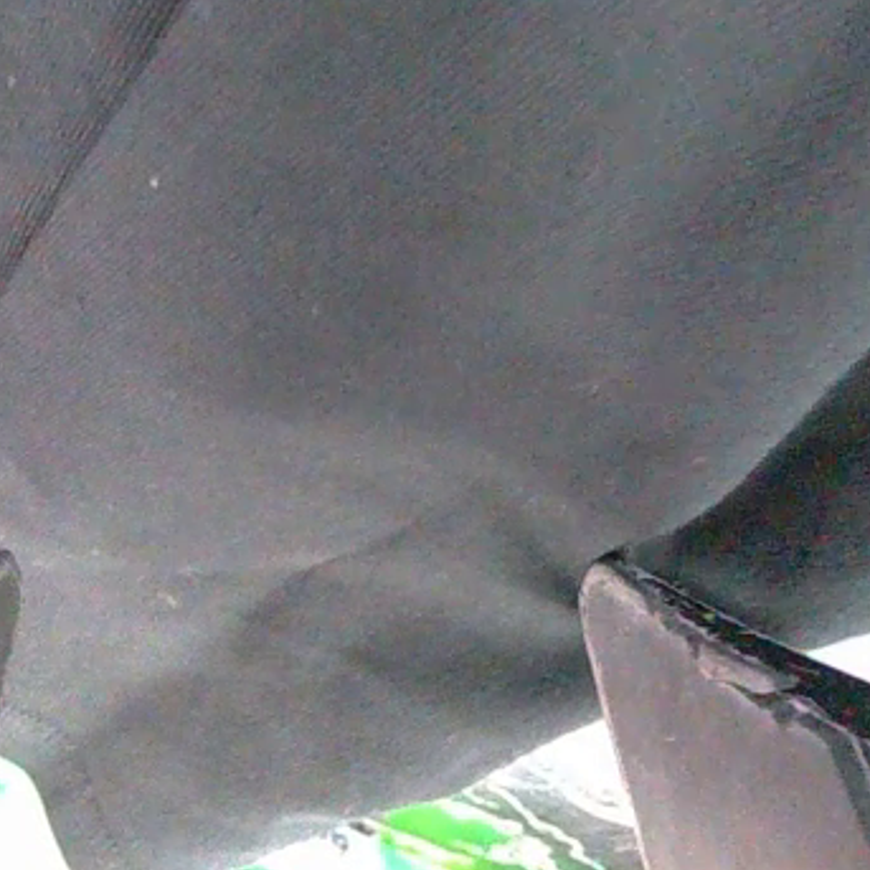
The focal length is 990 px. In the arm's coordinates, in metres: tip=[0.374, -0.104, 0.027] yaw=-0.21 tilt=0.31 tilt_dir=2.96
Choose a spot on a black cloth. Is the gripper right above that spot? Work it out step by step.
Black cloth: at (313, 239)
Going straight down, the gripper lands at: (321, 527)
Offset right in the image ~ -0.003 m
Offset up in the image ~ 0.053 m
Image right, in the arm's axes = (cos(yaw), sin(yaw)) = (cos(-0.21), sin(-0.21)) = (0.978, -0.208)
Image up, in the arm's axes = (-sin(yaw), cos(yaw)) = (0.208, 0.978)
Move = offset right * image right + offset up * image up = -0.003 * (0.978, -0.208) + 0.053 * (0.208, 0.978) = (0.008, 0.052) m
New position = tip + move = (0.374, -0.104) + (0.008, 0.052) = (0.382, -0.052) m
Length of the move = sqrt(0.008**2 + 0.052**2) = 0.053 m
Lined up (within 0.02 m)? 0.053 >= 0.02, so no
